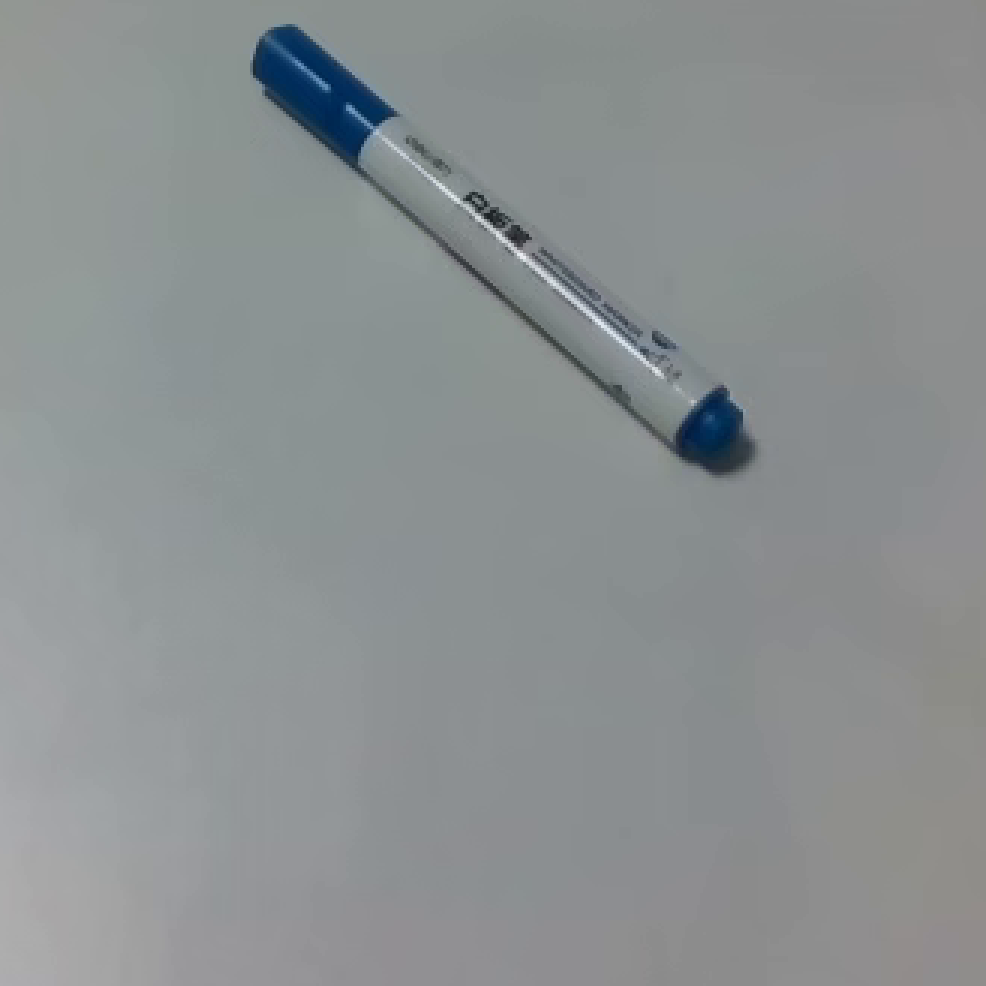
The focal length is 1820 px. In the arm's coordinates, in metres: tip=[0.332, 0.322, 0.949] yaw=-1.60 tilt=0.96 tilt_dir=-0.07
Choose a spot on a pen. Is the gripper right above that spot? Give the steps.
Pen: pixel (503, 251)
Going straight down, the gripper lands: below the picture
Error right in the picture ≈ 0.039 m
Error up in the picture ≈ 0.171 m
Picture right, in the arm's axes = (cos(yaw), sin(yaw)) = (cos(-1.60), sin(-1.60)) = (-0.029, -1.000)
Picture up, in the arm's axes = (-sin(yaw), cos(yaw)) = (1.000, -0.029)
Move = error right × picture right + error up × picture up = 0.039 × (-0.029, -1.000) + 0.171 × (1.000, -0.029) = (0.170, -0.044) m
New position = tip + move = (0.332, 0.322) + (0.170, -0.044) = (0.502, 0.278) m
Length of the move = √(0.170² + (-0.044)²) = 0.176 m
Lined up (within 0.02 m)? 0.176 ≥ 0.02, so no
